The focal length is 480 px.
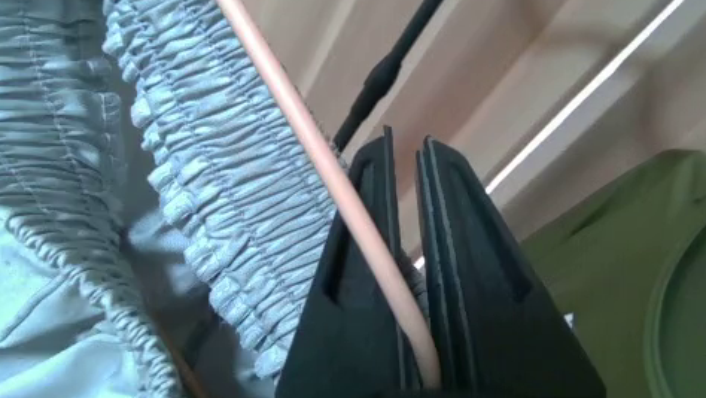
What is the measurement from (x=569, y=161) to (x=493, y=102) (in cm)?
12.3

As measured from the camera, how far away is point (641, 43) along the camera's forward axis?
0.49 metres

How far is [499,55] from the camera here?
595mm

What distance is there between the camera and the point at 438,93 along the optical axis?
0.69 meters

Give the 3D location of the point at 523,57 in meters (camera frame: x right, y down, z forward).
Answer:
(0.211, -0.175, 0.577)

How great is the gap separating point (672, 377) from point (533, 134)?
34.7 cm

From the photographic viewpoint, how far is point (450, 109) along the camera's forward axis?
68.3 cm

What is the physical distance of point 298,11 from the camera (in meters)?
0.86

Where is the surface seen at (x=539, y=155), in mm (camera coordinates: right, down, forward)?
(241, -56, 609)

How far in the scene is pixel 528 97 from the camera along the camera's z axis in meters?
0.59

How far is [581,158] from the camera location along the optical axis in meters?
0.58

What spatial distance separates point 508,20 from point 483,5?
0.05 meters

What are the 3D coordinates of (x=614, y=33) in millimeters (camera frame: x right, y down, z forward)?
(285, -180, 502)

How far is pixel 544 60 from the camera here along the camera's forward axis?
56.1 cm

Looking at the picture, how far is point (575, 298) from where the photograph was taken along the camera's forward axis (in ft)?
1.59

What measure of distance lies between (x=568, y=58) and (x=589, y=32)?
0.04 metres
